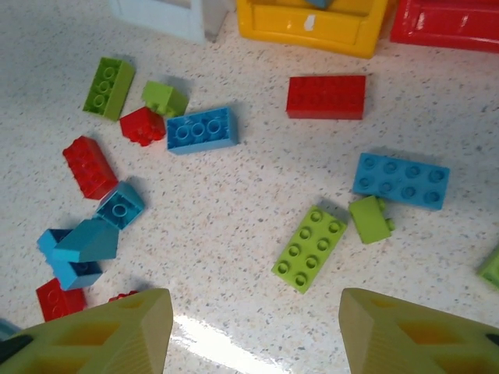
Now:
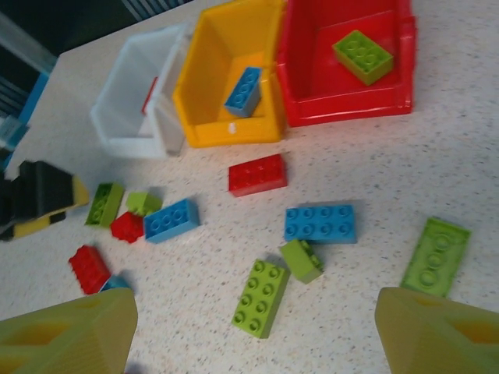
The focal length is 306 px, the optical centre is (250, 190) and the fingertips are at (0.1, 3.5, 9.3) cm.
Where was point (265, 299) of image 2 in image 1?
[317, 254]
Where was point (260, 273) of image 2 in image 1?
[316, 224]
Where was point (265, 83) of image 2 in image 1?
out of view
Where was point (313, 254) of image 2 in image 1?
[389, 218]
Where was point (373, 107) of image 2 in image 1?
out of view
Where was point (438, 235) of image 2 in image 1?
out of view
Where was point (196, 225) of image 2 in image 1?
[234, 143]
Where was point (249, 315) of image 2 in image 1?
[295, 267]
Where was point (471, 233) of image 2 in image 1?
out of view
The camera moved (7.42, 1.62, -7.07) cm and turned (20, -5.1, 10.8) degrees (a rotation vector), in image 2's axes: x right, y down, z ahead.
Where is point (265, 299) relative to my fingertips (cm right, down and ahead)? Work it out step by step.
Same point in image 1: (317, 254)
Lens distortion: small
Without the rotation = (317, 254) rotated by (-20, 5.1, -10.8) degrees = (382, 363)
Disparity in x = 382 - 265 = 117 px
Pixels from centre = 382 - 250 = 132 px
Depth = (focal length * move right - pixels from centre * move ahead) / disparity = (306 * 7.42 - 132 * (-7.07)) / 117 = (2270.52 - (-933.24)) / 117 = 3203.76 / 117 = 27.4 cm
Right of the camera = (x - centre x) * depth / focal length = (265 - 250) * 27.4 / 306 = 1.3 cm
Down from the camera = (y - centre y) * depth / focal length = (299 - 190) * 27.4 / 306 = 9.8 cm
From the fingertips = (right, down, depth) - fingertips = (1.3, 9.8, 27.4) - (0.1, 3.5, 9.3) = (1.2, 6.3, 18.1) cm
Would closing now pinch that exact spot? no
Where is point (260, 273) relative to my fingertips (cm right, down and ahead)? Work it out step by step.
Same point in image 1: (316, 224)
Lens distortion: small
Without the rotation = (316, 224) rotated by (-20, 5.1, -10.8) degrees = (370, 325)
Disparity in x = 370 - 260 = 110 px
Pixels from centre = 370 - 250 = 120 px
Depth = (focal length * move right - pixels from centre * move ahead) / disparity = (306 * 7.42 - 120 * (-7.07)) / 110 = (2270.52 - (-848.4)) / 110 = 3118.92 / 110 = 28.4 cm
Right of the camera = (x - centre x) * depth / focal length = (260 - 250) * 28.4 / 306 = 0.9 cm
Down from the camera = (y - centre y) * depth / focal length = (273 - 190) * 28.4 / 306 = 7.7 cm
From the fingertips = (right, down, depth) - fingertips = (0.9, 7.7, 28.4) - (0.1, 3.5, 9.3) = (0.8, 4.2, 19.1) cm
Would closing now pinch that exact spot? no
